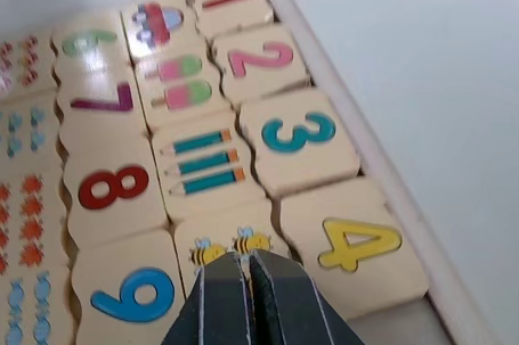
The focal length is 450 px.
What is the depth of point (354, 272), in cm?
10.7
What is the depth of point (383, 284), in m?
0.105
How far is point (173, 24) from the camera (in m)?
0.168
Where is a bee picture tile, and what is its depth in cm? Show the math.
Position in the image: (126, 280)
Edges: (81, 314), (182, 291)
Apparent size = √((182 − 81)² + (314 − 291)²) = 104 px
True size ≈ 2.6 cm
Distance from the camera = focal length × true size ÷ apparent size = 450 × 2.6 ÷ 104 = 11.2 cm
